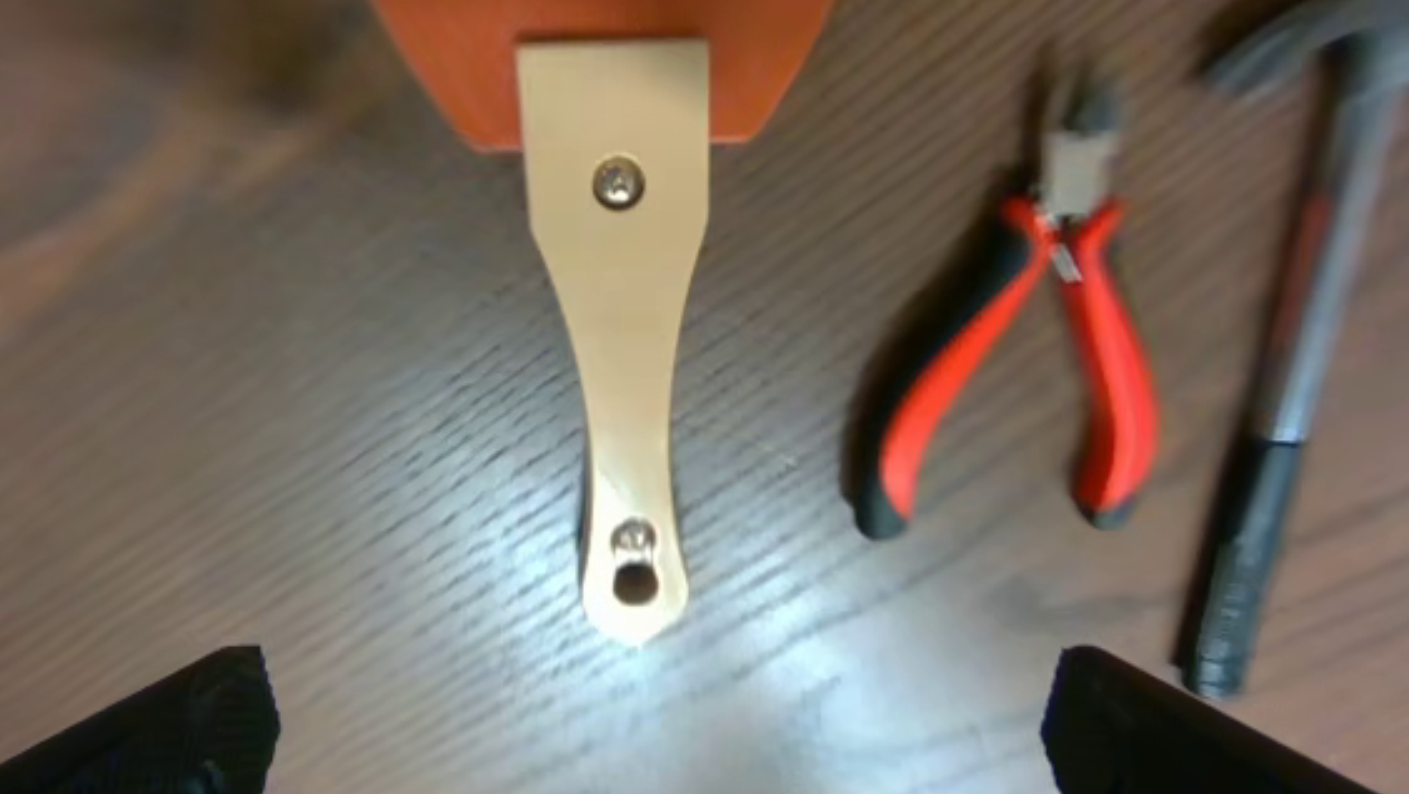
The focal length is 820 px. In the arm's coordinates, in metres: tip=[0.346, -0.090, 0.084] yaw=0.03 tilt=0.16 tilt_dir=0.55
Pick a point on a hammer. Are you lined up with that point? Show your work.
Hammer: pixel (1387, 21)
Going straight down, the gripper lands at: (601, 450)
Offset right in the picture ~ 0.156 m
Offset up in the picture ~ 0.085 m
Picture right, in the arm's axes = (cos(yaw), sin(yaw)) = (cos(0.03), sin(0.03)) = (1.000, 0.030)
Picture up, in the arm's axes = (-sin(yaw), cos(yaw)) = (-0.030, 1.000)
Move = offset right * picture right + offset up * picture up = 0.156 * (1.000, 0.030) + 0.085 * (-0.030, 1.000) = (0.153, 0.090) m
Goal = tip + move = (0.346, -0.090) + (0.153, 0.090) = (0.499, 0.000) m
Distance to move = sqrt(0.153**2 + 0.090**2) = 0.178 m
Lined up (within 0.02 m)? 0.178 >= 0.02, so no
